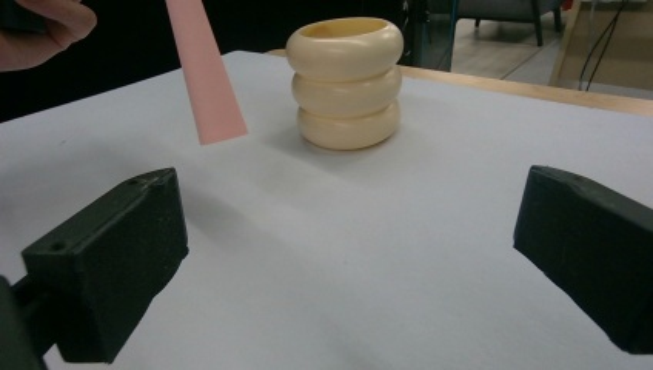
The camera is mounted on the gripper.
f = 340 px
Operator: Of the cup seen at 345,82 and the dangling handle seen at 204,76, which lies nearer to the camera? Use a full sentence.
Robot: Of the cup seen at 345,82 and the dangling handle seen at 204,76, the shallower in depth is the dangling handle.
Operator: Which sits further from the lens, the point at 361,128 or the point at 459,242? Use a full sentence.
Robot: When the point at 459,242 and the point at 361,128 are compared by camera distance, the farther is the point at 361,128.
Operator: Which one is deeper in the image, the point at 302,227 or the point at 592,324? Use a full sentence.
Robot: Comparing the point at 302,227 and the point at 592,324, the more distant object is the point at 302,227.
Operator: distance camera the point at 559,292
Use a full sentence.
Robot: From the viewpoint of this photo, the point at 559,292 is 174 mm away.
Operator: Need depth of the point at 627,23 from the camera. Use a full sentence.
Robot: The photo places the point at 627,23 at a depth of 1113 mm.
Operator: If I'm looking through this camera, how far away is the point at 257,90? Use a full sentence.
Robot: From the lens, the point at 257,90 is about 476 mm away.
